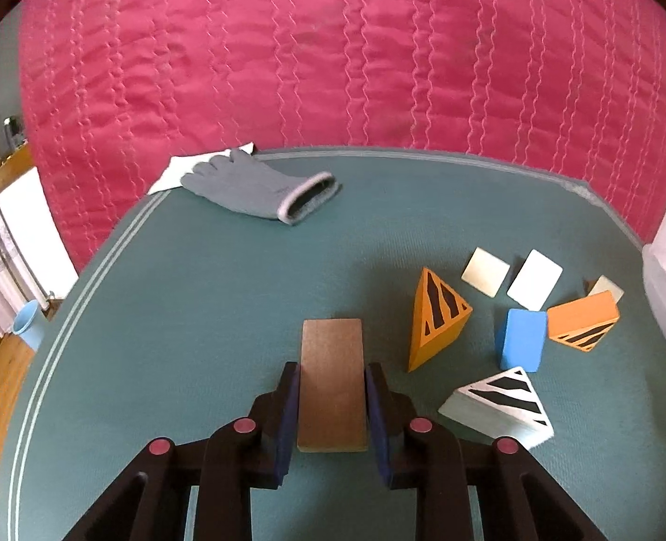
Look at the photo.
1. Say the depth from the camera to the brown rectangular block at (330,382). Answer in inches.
It's roughly 4.3 in from the lens.
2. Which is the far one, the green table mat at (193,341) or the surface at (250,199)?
Probably the surface at (250,199).
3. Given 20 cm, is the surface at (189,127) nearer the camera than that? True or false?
False
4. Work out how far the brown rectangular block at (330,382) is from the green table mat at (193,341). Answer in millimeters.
About 105 mm apart.
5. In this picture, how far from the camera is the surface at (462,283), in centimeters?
The surface at (462,283) sits about 20.0 cm away.
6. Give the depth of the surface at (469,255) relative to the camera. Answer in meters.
It's about 0.225 m away.
